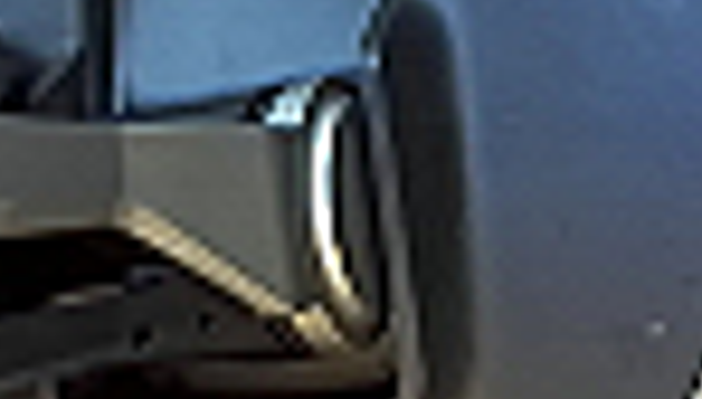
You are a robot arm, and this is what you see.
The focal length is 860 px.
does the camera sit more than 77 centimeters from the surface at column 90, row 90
No.
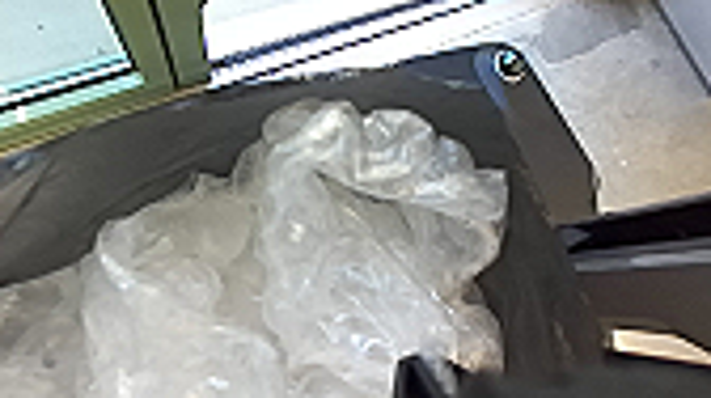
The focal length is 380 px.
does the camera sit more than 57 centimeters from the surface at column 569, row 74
Yes.
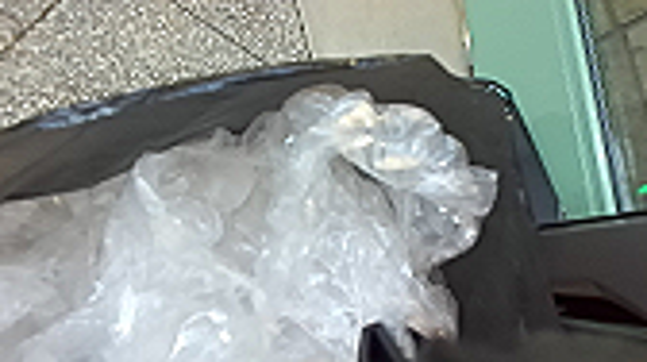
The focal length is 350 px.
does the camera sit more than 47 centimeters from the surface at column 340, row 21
Yes.
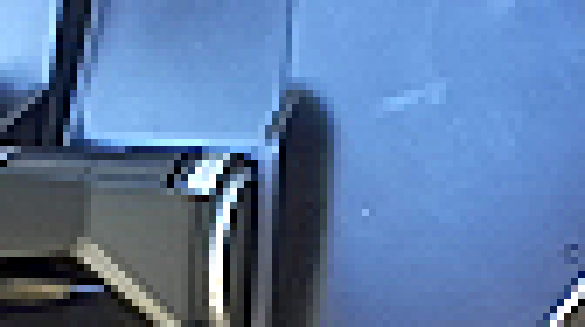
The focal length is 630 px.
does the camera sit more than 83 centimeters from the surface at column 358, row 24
No.
